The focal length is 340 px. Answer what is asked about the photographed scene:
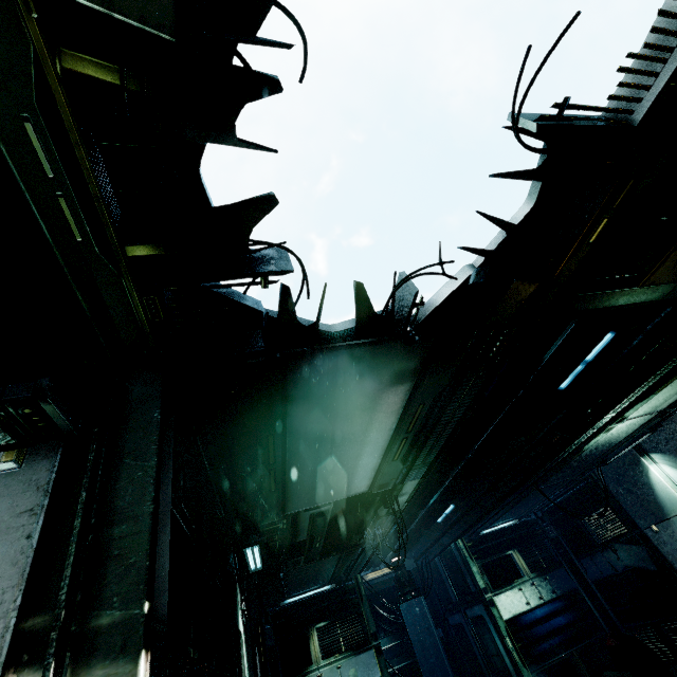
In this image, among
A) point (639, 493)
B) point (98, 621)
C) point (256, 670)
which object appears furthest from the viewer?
point (639, 493)

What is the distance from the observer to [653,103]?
204cm

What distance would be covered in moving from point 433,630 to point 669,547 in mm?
8514

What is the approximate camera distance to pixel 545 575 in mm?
11211

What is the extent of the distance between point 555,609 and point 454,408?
37.1 ft

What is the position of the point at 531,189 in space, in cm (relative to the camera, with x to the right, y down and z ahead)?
(144, -111, 253)

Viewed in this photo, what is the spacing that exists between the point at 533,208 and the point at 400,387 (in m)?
1.98

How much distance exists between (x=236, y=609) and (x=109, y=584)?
4.27m

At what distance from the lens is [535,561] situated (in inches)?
453

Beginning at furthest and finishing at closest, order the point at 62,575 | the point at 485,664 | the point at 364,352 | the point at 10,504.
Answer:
1. the point at 485,664
2. the point at 364,352
3. the point at 10,504
4. the point at 62,575

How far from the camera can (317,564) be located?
8117 mm

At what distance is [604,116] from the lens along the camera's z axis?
226 cm

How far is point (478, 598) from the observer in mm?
10852

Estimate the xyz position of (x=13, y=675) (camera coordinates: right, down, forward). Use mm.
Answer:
(-1158, 1199, 1205)

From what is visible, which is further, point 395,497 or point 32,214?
point 395,497

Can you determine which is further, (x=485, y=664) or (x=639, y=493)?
(x=485, y=664)

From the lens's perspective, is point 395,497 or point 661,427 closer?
point 395,497

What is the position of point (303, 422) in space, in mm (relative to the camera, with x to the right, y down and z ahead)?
(-363, 862, 3469)

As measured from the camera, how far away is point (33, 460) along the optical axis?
1732 mm

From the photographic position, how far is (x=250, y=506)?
471cm

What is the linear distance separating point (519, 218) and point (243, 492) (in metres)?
4.27

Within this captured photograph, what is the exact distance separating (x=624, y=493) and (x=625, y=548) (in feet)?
5.37

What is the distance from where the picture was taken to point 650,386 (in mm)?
6020
